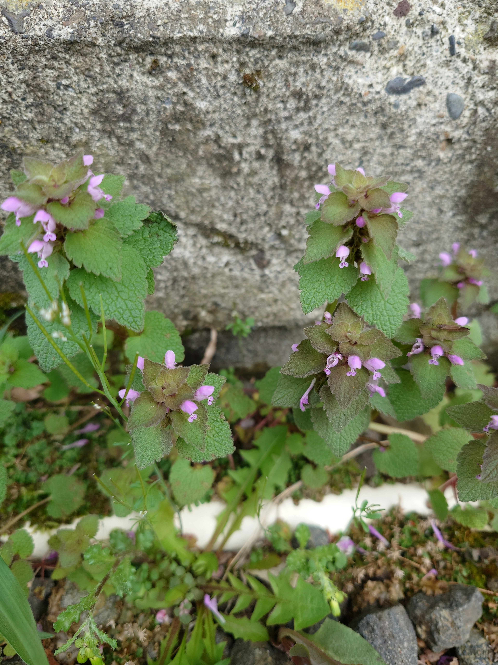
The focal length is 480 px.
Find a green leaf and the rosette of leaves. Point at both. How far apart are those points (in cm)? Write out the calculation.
Green leaf: at (115, 292), depth ≈ 15.2 cm
Rosette of leaves: at (363, 242), depth ≈ 15.2 cm
Offset in the image plane ≈ 8.1 cm
Depth offset = 15.2 - 15.2 = 0.0 cm
Total distance = sqrt(offset in the image plane^2 + depth offset^2) = sqrt(8.1^2 + 0.0^2) = 8.1 cm
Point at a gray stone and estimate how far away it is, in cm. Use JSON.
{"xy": [445, 616], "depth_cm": 18.9}
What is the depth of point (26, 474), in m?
0.223
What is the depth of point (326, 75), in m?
0.174
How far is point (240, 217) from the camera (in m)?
0.211
